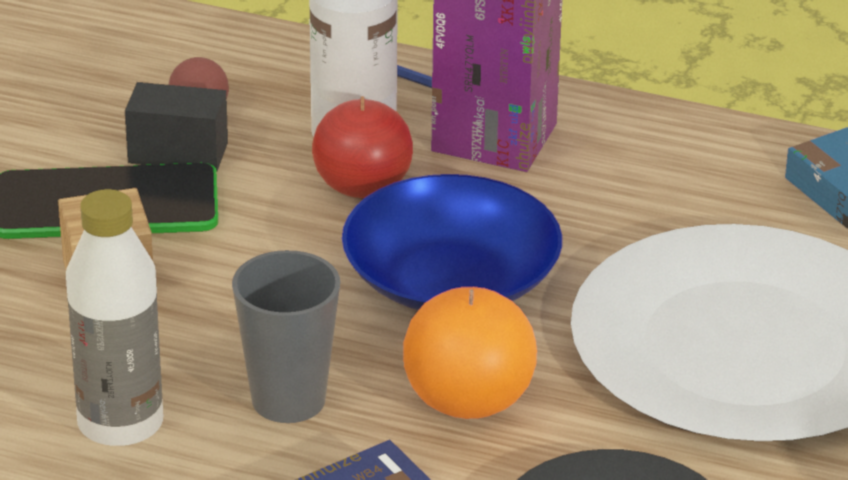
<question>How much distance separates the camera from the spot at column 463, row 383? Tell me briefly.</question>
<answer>It's about 1.75 m away.</answer>
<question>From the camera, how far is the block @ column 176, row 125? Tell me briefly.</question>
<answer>About 1.99 m.</answer>
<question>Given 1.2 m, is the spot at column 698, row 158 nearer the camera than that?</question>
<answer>no</answer>
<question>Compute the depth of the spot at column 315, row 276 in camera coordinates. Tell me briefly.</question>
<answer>The depth is 1.78 m.</answer>
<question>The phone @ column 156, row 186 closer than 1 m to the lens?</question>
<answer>no</answer>
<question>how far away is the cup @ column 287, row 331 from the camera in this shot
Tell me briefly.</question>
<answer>1.74 m.</answer>
